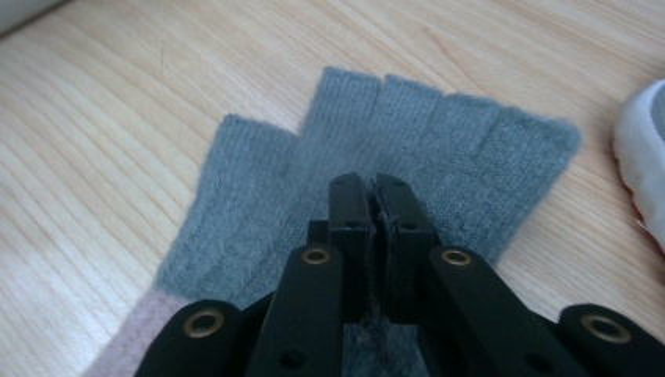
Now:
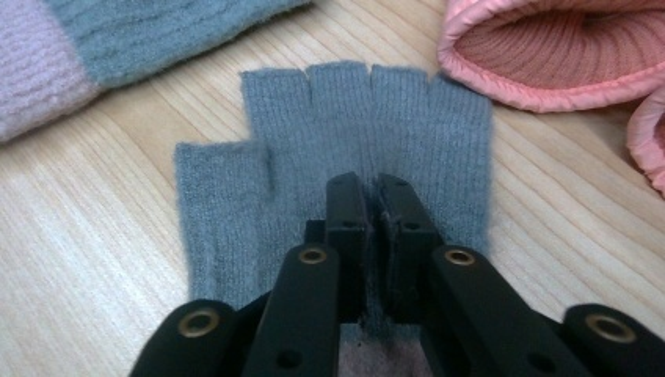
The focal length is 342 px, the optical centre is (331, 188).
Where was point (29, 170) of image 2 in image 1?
out of view
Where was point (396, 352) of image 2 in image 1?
moved
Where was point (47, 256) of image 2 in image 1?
out of view
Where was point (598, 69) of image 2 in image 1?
out of view
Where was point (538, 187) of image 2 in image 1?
out of view
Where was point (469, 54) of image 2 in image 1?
out of view
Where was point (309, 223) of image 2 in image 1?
on the gripper
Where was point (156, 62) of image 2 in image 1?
out of view
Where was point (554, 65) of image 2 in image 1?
out of view
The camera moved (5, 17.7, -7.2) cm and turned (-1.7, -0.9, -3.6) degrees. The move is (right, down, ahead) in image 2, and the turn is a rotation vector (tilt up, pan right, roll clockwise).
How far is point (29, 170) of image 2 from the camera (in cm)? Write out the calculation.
Same point in image 1: out of view, so can't triangulate
Estimated depth: about 12.2 cm
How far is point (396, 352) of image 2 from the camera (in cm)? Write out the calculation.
Same point in image 1: it moved, so can't triangulate
Estimated depth: about 8.2 cm
